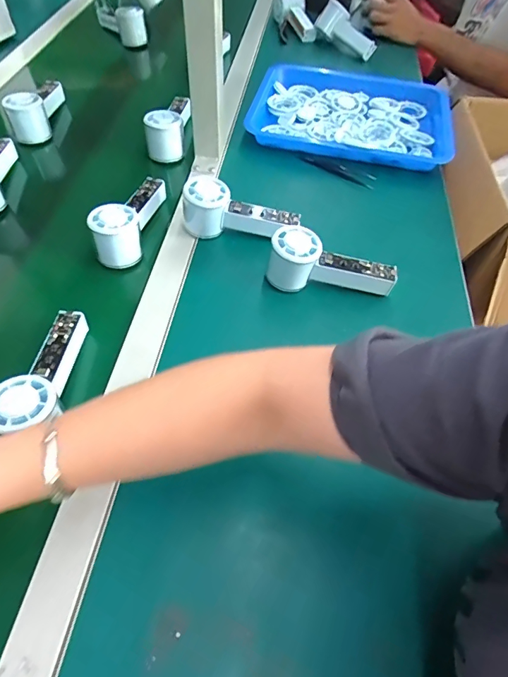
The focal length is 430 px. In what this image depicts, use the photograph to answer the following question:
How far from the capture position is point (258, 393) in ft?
0.927

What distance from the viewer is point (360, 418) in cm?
24.4

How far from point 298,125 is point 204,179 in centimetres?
28.0

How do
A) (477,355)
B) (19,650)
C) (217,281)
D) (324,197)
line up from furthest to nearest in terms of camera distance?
(324,197), (217,281), (19,650), (477,355)

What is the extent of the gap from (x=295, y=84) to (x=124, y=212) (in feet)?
1.656

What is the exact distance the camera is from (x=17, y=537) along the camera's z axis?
377 mm

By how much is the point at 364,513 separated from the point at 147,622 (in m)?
0.188

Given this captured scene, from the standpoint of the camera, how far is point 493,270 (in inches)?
24.46

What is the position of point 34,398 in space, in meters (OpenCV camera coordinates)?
(-0.187, 0.052, 0.365)

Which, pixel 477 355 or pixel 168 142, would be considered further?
pixel 168 142

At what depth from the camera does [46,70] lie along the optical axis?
94.7 centimetres

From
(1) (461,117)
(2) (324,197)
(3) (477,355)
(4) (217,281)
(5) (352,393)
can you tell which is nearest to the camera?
(3) (477,355)

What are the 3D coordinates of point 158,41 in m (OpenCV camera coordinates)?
(-0.217, -0.674, 0.969)

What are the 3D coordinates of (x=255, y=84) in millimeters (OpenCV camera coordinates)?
(3, -450, 758)

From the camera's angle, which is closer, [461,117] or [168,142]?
[168,142]

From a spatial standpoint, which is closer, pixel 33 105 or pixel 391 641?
pixel 391 641

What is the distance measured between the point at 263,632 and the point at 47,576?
0.566 feet

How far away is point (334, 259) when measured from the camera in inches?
19.61

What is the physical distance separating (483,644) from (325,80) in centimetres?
84.2

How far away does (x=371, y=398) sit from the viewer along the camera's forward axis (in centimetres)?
24.0

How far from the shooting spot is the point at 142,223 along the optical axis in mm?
524

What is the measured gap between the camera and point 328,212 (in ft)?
2.269

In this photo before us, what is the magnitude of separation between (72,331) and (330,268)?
0.954 feet
